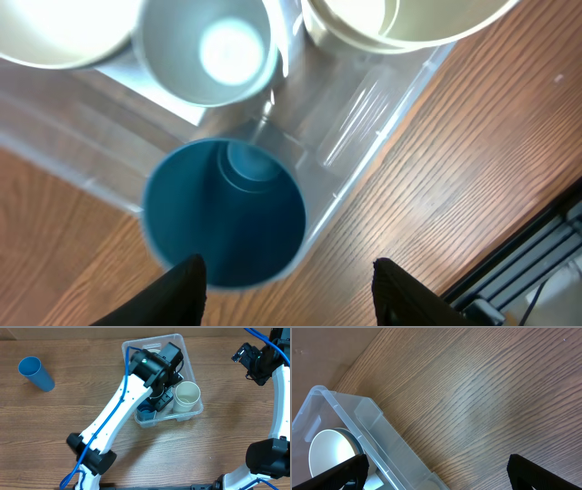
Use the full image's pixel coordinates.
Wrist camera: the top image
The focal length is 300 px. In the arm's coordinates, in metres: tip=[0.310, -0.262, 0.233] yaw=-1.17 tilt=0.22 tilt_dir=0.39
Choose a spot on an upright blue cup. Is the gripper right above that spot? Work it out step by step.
Upright blue cup: at (225, 213)
Spot straight below the gripper: (291, 142)
Error right in the image: about -0.055 m
Error up in the image: about -0.047 m
Image right, in the arm's axes = (cos(yaw), sin(yaw)) = (cos(-1.17), sin(-1.17)) = (0.390, -0.921)
Image up, in the arm's axes = (-sin(yaw), cos(yaw)) = (0.921, 0.390)
Move = error right * image right + error up * image up = -0.055 * (0.390, -0.921) + (-0.047) * (0.921, 0.390) = (-0.065, 0.032) m
Target = tip + move = (0.310, -0.262) + (-0.065, 0.032) = (0.245, -0.230) m
Distance to move = sqrt((-0.065)^2 + 0.032^2) = 0.072 m
Lined up (within 0.02 m)? 0.072 >= 0.02, so no
